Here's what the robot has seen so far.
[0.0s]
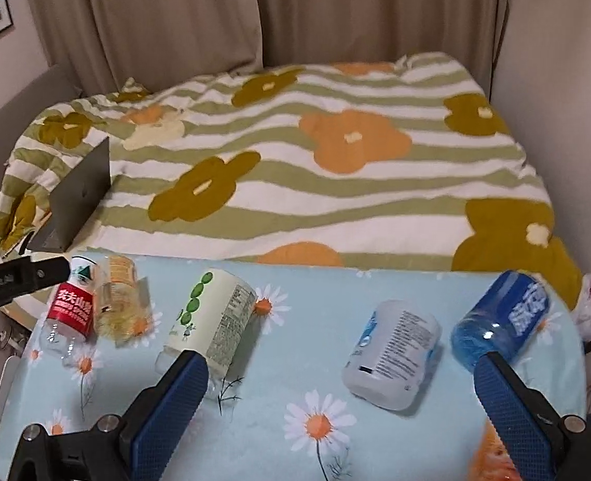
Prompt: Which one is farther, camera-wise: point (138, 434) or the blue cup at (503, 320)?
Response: blue cup at (503, 320)

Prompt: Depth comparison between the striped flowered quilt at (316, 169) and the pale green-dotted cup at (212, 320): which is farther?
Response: striped flowered quilt

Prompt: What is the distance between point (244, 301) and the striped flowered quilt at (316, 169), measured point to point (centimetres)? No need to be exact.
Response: 50

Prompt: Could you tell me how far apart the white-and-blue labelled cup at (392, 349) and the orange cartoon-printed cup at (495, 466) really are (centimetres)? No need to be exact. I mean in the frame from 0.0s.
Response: 12

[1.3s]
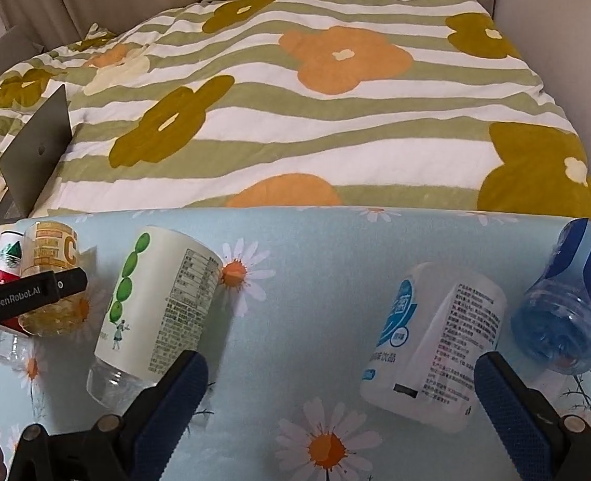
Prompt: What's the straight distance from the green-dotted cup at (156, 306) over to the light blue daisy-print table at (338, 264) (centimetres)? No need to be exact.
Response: 12

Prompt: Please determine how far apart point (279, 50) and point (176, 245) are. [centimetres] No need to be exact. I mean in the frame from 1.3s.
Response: 60

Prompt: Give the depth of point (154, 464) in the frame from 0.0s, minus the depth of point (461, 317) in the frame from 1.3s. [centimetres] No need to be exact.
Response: -6

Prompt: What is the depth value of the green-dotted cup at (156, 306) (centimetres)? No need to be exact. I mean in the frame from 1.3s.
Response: 16

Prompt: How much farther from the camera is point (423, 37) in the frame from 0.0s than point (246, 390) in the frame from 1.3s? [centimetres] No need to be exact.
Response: 95

